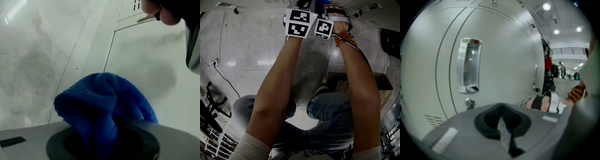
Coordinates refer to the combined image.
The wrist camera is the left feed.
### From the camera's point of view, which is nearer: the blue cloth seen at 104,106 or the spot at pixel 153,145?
the spot at pixel 153,145

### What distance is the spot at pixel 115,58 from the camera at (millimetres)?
142mm

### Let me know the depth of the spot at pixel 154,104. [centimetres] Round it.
9cm

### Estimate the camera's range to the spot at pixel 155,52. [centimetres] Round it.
10cm

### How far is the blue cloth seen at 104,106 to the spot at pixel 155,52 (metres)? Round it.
0.09m

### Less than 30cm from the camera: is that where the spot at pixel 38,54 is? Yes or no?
yes

